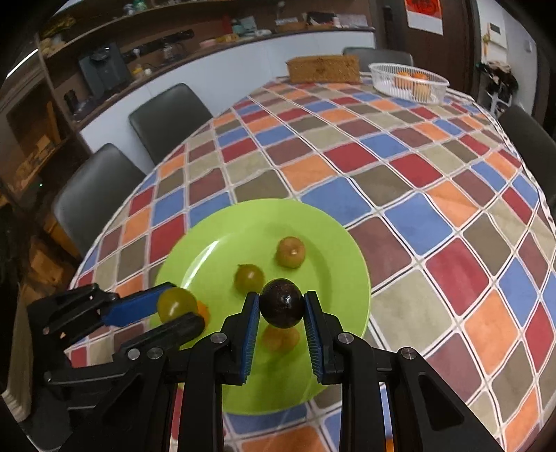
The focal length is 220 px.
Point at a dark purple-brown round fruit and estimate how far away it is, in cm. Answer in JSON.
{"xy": [281, 302], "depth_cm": 10.9}
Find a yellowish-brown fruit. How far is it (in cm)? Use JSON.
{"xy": [291, 251], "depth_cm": 19.1}
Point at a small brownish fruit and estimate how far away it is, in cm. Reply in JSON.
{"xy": [279, 337], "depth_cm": 15.0}
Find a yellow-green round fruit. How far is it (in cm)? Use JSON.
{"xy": [175, 304], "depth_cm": 11.7}
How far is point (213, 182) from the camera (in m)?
0.333
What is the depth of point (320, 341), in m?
0.077
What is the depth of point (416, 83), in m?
0.375
